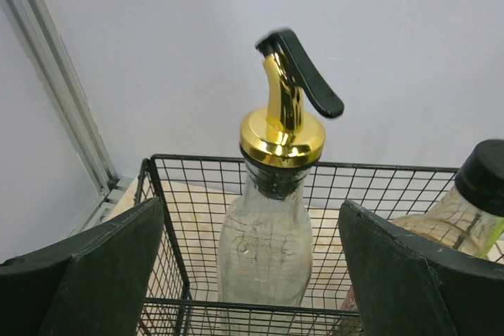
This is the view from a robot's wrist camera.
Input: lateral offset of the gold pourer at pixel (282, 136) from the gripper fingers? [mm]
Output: right: 13mm
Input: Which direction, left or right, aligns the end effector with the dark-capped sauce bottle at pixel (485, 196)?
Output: right
